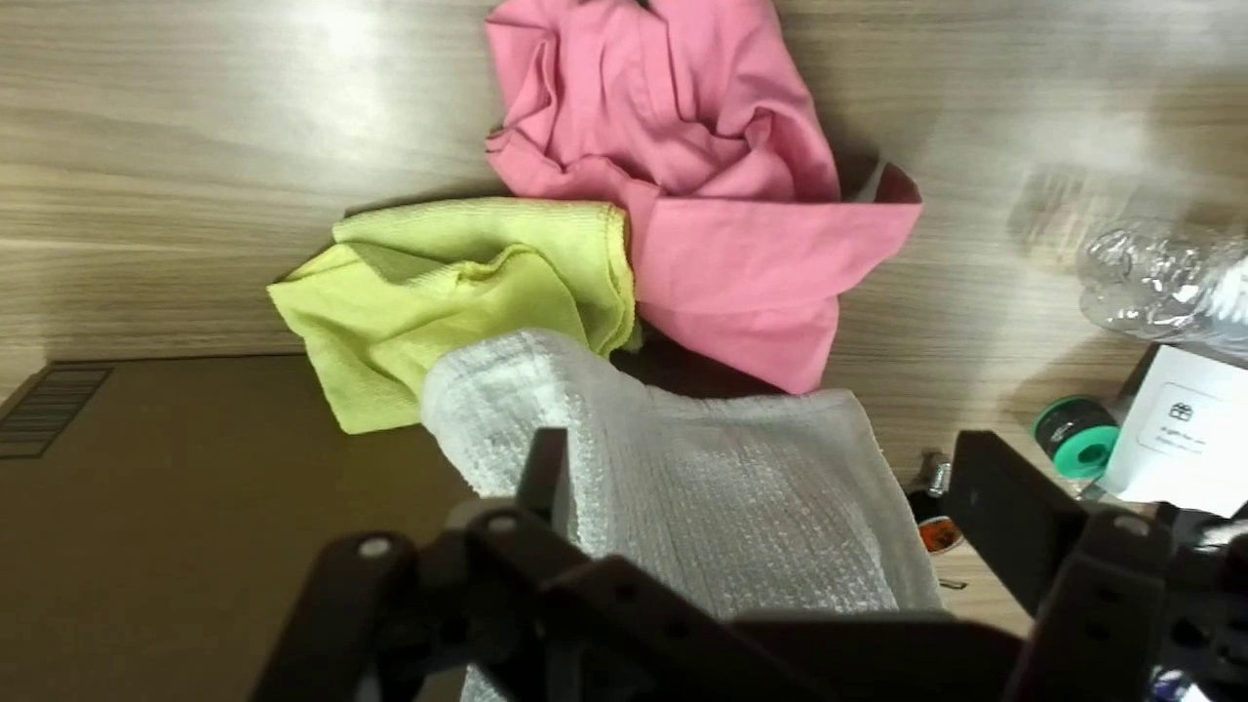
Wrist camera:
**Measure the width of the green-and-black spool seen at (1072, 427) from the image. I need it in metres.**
I'd say 0.047 metres.

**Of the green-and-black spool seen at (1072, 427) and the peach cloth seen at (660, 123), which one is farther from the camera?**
Looks like the green-and-black spool.

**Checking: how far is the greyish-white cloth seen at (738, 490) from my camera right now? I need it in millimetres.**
Estimated at 324 millimetres.

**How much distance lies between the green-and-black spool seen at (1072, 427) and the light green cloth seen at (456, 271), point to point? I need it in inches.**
Straight line: 16.4 inches.

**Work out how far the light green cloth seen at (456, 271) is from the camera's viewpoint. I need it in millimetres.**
Approximately 342 millimetres.

